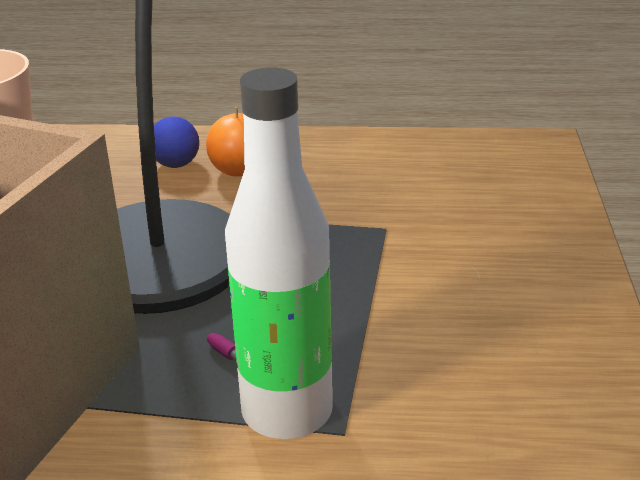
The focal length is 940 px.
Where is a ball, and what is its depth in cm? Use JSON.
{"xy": [175, 142], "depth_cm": 86.6}
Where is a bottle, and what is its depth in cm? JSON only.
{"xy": [279, 269], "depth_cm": 52.1}
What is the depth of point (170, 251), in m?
0.74
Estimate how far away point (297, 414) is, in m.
0.58
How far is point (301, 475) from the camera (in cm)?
56.8
